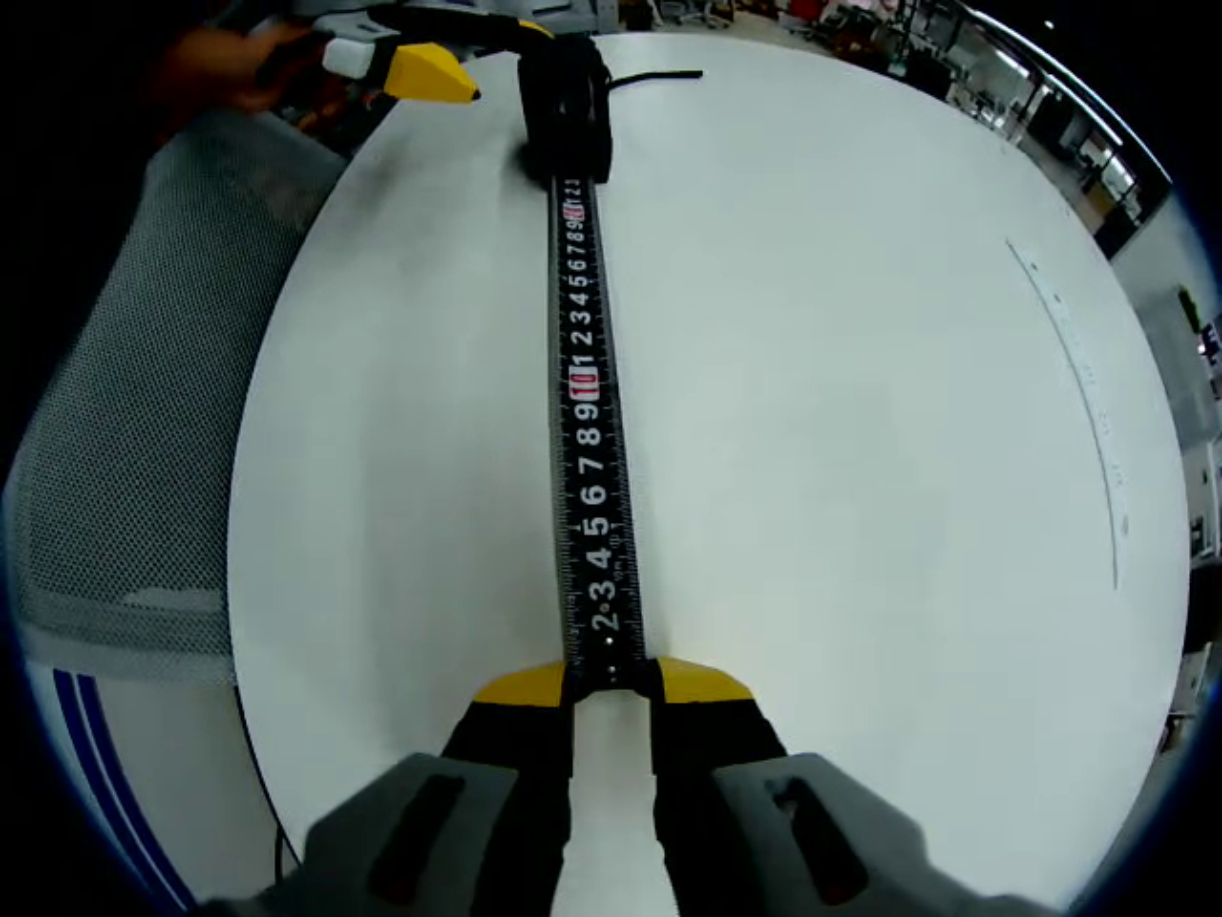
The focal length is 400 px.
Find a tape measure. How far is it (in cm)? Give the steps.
Pixel: (596, 545)
Edge pixels: (554, 439), (620, 433)
Apparent size = √((620 - 554)² + (439 - 433)²) = 66 px
True size ≈ 2.1 cm
Distance = focal length · true size / apparent size = 400 · 2.1 / 66 = 12.7 cm
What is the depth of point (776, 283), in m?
0.16
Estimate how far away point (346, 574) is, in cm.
13.7
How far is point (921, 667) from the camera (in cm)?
11.6
